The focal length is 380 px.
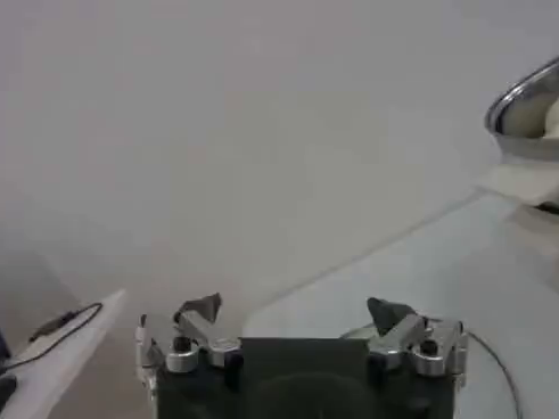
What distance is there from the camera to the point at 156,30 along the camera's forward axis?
61.2 cm

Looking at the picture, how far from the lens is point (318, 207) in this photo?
0.72 m

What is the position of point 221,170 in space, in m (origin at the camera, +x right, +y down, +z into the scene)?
(-0.107, -0.073, 0.694)

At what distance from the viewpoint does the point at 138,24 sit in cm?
60.9

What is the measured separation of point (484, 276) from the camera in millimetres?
523

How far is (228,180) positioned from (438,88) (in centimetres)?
40.2

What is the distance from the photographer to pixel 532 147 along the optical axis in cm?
30.3

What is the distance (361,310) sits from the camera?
0.61 meters

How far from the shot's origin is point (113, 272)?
2.534ft

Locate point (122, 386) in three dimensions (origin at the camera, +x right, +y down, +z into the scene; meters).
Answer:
(-0.374, 0.421, 0.886)

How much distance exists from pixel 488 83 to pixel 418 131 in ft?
0.45

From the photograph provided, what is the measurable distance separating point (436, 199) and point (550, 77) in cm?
31.2

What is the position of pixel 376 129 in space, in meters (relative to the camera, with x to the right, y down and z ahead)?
(0.171, -0.142, 0.665)

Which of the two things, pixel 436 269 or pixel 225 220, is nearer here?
pixel 436 269

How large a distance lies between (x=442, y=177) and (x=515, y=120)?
279 mm

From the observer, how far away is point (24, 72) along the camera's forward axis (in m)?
0.64

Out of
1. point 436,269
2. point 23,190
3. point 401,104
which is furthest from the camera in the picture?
point 23,190

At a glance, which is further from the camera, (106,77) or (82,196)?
(82,196)

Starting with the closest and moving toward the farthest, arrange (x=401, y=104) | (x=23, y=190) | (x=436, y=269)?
(x=436, y=269) < (x=401, y=104) < (x=23, y=190)

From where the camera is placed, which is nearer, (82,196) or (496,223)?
(496,223)

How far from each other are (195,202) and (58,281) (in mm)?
352

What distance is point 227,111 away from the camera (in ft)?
2.16

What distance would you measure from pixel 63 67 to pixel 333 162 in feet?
1.62
